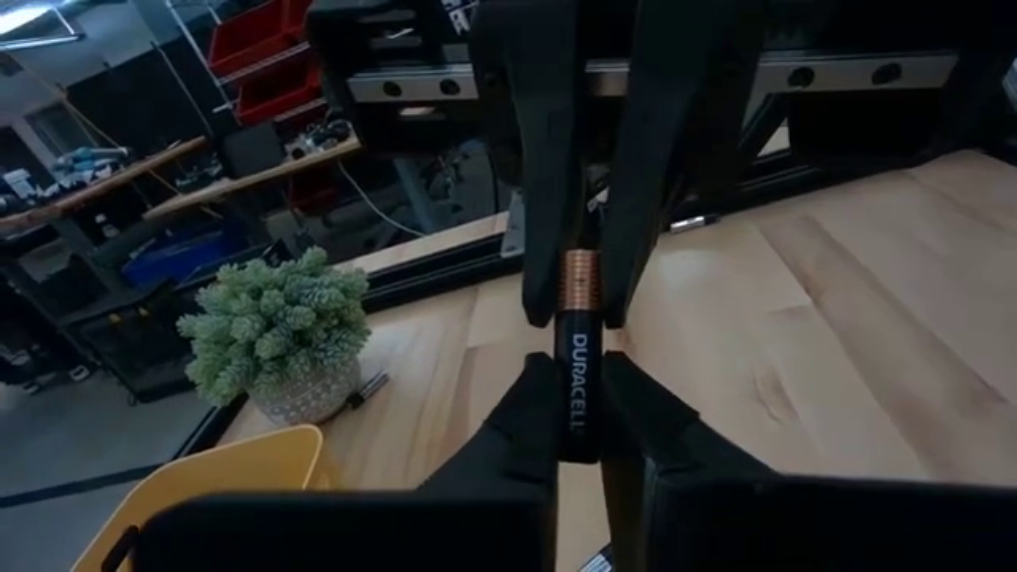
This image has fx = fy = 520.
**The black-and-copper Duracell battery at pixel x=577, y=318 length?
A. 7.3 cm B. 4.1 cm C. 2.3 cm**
B

